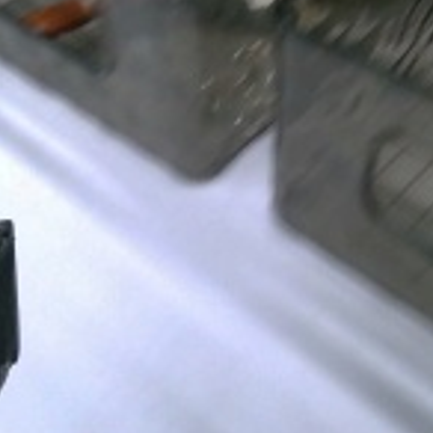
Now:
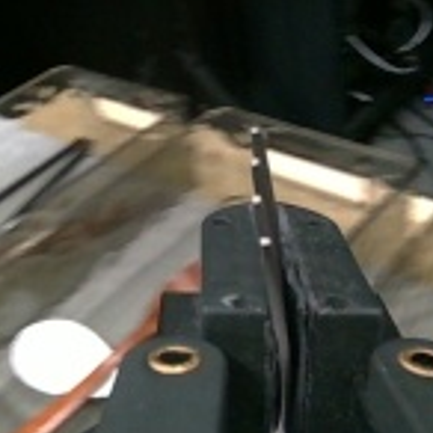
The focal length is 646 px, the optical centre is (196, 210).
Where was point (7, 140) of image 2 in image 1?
out of view
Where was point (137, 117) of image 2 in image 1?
out of view
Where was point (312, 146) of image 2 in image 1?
out of view
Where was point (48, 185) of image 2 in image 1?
out of view
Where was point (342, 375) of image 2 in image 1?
on the gripper
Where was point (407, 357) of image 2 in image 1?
on the gripper
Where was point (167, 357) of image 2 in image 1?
on the gripper
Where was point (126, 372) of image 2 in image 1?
on the gripper
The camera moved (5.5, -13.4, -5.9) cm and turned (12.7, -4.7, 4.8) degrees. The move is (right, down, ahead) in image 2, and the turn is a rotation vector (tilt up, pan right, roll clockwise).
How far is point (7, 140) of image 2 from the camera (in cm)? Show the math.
Same point in image 1: out of view, so can't triangulate
Depth by eye ≈ 54.4 cm
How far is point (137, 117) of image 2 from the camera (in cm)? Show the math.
Same point in image 1: out of view, so can't triangulate
Depth by eye ≈ 52.5 cm
